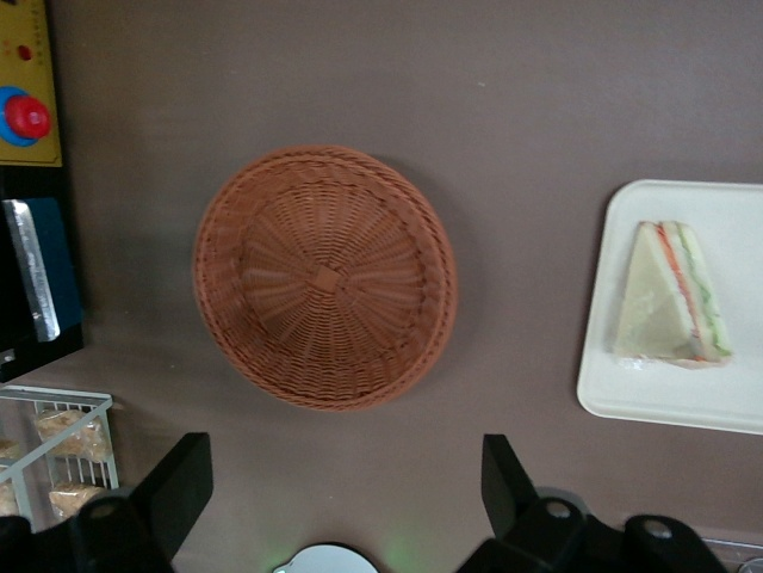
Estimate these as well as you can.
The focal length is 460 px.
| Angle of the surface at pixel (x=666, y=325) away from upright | 76° |
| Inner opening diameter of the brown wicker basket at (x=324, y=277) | 27.4 centimeters |
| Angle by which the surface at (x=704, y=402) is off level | 1° |
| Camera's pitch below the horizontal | 72° |
